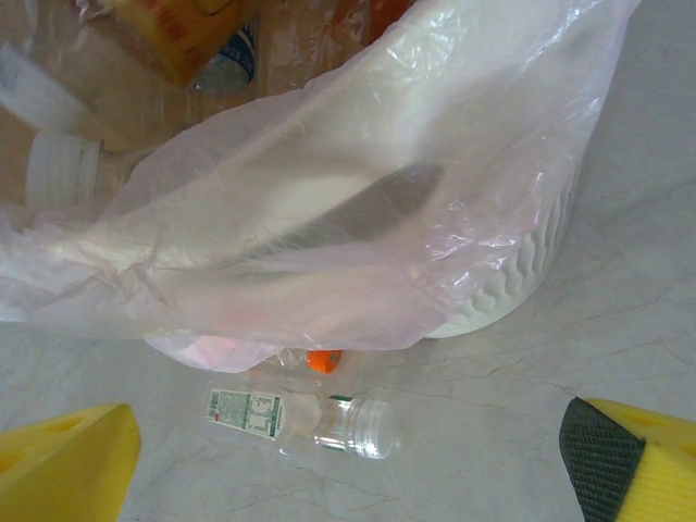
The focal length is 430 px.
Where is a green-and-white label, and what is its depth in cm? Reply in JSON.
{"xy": [255, 413], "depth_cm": 33.3}
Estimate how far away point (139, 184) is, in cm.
8.2
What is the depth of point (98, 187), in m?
0.149
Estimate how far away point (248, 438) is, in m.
0.396
